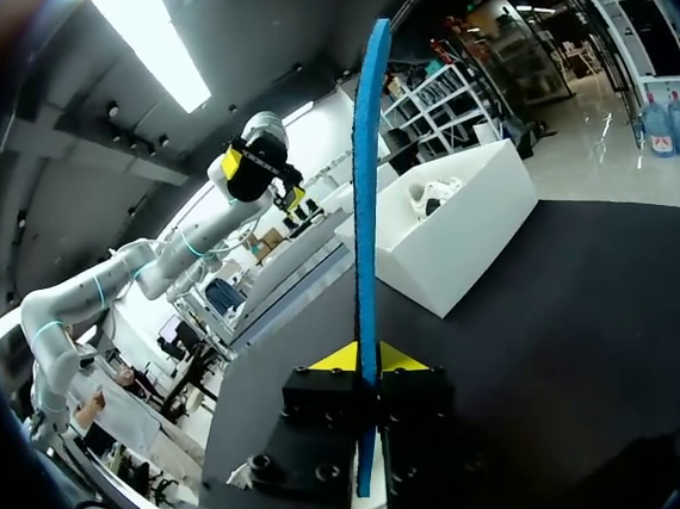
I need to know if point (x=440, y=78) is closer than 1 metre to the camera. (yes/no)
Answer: No.
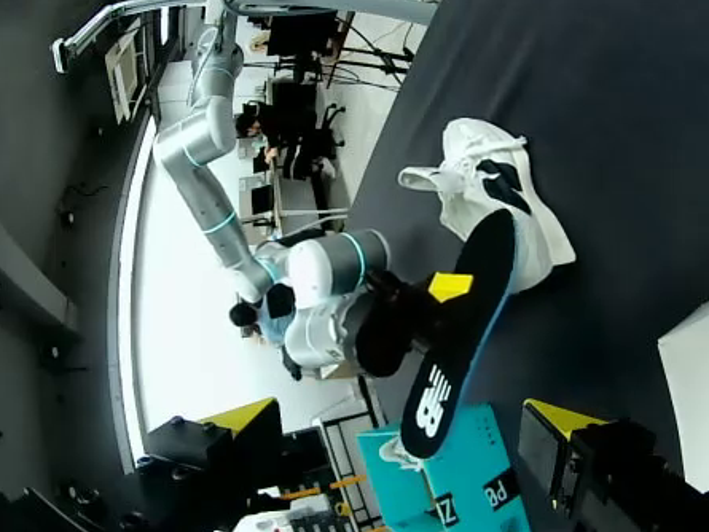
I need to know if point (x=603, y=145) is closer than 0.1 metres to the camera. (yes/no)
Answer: No.
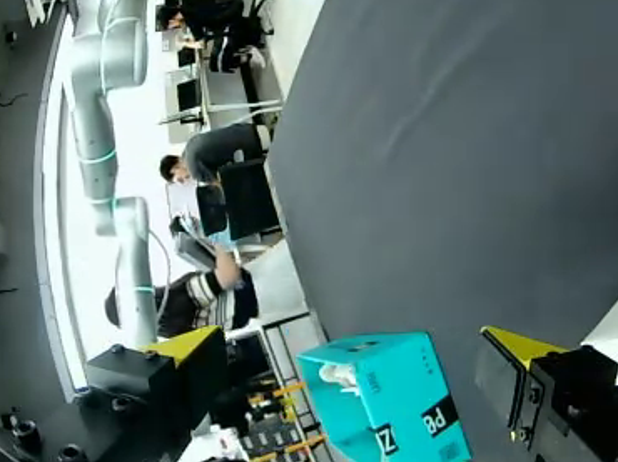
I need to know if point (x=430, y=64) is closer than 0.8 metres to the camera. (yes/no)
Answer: Yes.
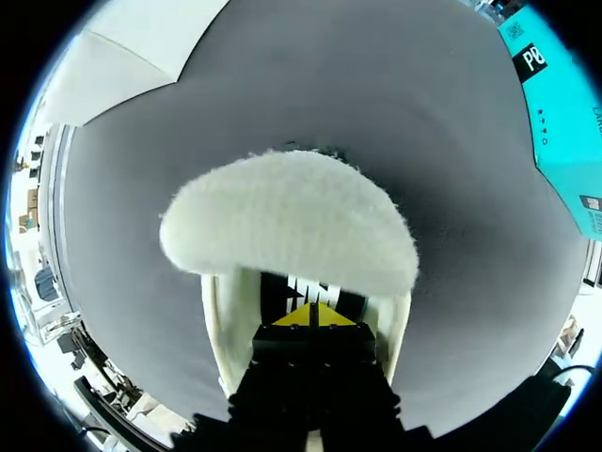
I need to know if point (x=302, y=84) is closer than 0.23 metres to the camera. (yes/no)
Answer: Yes.
